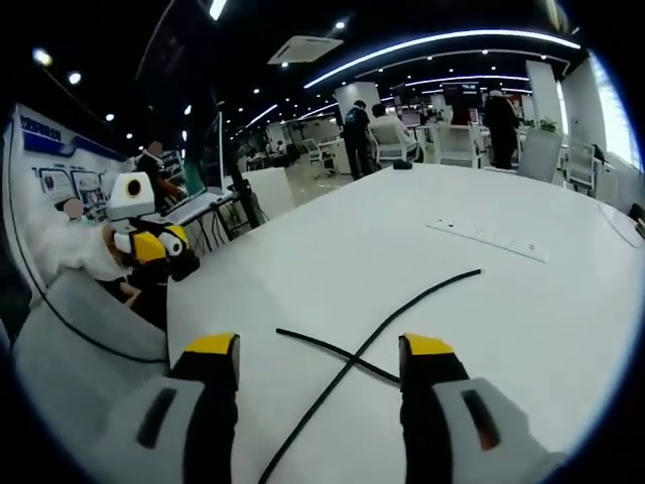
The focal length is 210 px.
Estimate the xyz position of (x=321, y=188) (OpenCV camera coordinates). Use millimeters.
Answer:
(-2, -1050, 3928)

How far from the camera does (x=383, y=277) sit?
1.115ft

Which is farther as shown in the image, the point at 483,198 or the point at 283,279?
the point at 483,198

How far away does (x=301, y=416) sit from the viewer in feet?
0.566

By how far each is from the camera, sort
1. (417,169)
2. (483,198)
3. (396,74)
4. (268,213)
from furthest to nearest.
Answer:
(396,74), (268,213), (417,169), (483,198)

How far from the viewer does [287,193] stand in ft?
6.974

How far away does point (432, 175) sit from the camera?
76.3 cm

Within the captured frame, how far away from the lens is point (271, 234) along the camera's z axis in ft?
2.011

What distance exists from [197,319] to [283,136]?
20.350 feet

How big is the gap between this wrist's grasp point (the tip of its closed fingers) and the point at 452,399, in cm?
9.2

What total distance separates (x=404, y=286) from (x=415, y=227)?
197 mm

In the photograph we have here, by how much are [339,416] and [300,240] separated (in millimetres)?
417

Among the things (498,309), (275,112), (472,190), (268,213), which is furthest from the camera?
(275,112)

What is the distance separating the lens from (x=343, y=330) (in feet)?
0.889

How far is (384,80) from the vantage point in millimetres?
4490

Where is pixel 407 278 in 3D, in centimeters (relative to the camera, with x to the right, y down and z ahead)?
(13.8, 5.7, 32.2)

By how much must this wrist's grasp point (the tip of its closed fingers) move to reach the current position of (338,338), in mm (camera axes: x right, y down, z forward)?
(17, 63, 135)

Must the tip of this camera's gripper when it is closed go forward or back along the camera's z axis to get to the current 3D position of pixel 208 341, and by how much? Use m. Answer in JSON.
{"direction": "back", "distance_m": 0.044}

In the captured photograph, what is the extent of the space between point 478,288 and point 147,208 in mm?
505

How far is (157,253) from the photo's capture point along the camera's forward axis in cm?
16.6

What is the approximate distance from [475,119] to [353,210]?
2948 millimetres

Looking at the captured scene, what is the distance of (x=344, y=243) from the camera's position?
0.469 metres

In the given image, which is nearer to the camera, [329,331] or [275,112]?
[329,331]

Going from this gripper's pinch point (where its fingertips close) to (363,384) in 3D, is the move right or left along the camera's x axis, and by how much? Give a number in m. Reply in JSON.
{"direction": "right", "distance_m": 0.041}

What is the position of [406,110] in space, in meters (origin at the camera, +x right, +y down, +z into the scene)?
(1.470, -2.317, 2.964)

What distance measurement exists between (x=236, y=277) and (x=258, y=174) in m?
1.702

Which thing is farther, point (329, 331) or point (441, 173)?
point (441, 173)
